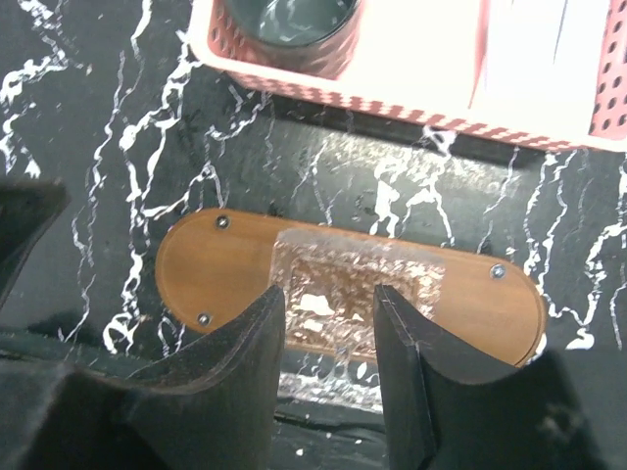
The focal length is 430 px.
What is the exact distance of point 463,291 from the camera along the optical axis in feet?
1.064

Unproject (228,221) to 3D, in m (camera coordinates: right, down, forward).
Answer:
(-0.065, -0.010, 0.333)

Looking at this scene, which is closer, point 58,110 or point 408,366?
point 408,366

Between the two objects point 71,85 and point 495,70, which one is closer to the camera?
point 495,70

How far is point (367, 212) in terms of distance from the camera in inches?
13.88

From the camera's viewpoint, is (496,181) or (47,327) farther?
(47,327)

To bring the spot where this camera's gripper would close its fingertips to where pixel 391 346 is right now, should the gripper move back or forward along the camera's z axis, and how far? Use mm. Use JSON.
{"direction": "back", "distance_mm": 45}

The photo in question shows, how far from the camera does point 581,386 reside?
0.033 m

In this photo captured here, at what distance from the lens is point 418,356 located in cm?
8.0

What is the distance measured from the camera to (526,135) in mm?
284

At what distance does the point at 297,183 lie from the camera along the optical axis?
35.5 cm

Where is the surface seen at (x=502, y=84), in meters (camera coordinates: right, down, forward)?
(0.145, -0.115, 0.318)

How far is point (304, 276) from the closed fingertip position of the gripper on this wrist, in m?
0.100

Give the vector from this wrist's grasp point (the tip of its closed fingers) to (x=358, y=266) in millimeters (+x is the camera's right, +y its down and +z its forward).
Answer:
(27, -1, 98)

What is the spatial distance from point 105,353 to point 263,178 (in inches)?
8.14

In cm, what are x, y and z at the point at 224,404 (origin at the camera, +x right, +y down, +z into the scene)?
(-1.3, 2.6, 6.5)

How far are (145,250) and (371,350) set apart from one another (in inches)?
8.62

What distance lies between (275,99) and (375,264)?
0.179 metres

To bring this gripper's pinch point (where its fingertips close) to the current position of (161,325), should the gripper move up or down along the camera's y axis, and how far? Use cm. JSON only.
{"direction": "down", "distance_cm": 5.9}

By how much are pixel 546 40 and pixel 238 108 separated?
0.243 meters

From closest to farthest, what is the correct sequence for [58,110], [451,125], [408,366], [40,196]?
[408,366]
[40,196]
[451,125]
[58,110]

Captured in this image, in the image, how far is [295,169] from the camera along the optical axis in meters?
0.355

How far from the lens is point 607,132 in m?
0.279

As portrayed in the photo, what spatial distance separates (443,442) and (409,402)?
20 millimetres

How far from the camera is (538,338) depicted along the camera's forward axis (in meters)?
0.321

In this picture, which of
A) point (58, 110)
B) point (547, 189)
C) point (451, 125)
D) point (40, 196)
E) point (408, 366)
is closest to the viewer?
point (408, 366)

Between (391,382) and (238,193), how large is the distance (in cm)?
27.6
